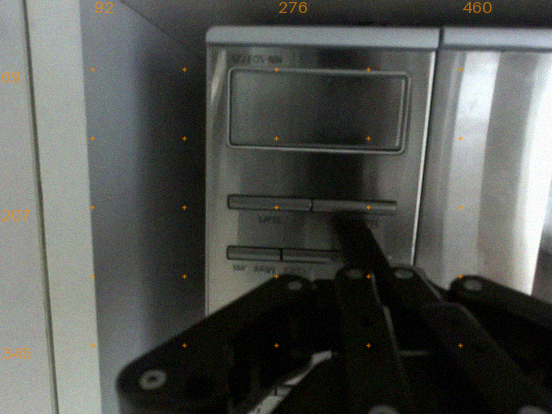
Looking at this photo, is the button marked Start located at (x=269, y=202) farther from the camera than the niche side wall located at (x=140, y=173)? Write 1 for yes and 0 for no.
0
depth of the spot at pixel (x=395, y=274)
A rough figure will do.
~0.13 m
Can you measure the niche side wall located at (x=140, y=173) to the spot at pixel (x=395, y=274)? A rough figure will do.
~0.13 m
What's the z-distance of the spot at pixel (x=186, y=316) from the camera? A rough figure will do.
~0.29 m
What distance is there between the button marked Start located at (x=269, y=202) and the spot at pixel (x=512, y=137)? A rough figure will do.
~0.10 m
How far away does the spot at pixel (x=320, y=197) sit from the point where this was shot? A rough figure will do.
~0.17 m
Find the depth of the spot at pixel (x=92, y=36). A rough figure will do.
~0.16 m
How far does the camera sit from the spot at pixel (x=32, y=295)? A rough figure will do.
~0.17 m
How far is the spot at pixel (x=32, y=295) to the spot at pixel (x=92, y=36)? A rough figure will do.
~0.10 m
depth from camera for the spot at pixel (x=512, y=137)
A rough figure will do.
~0.16 m
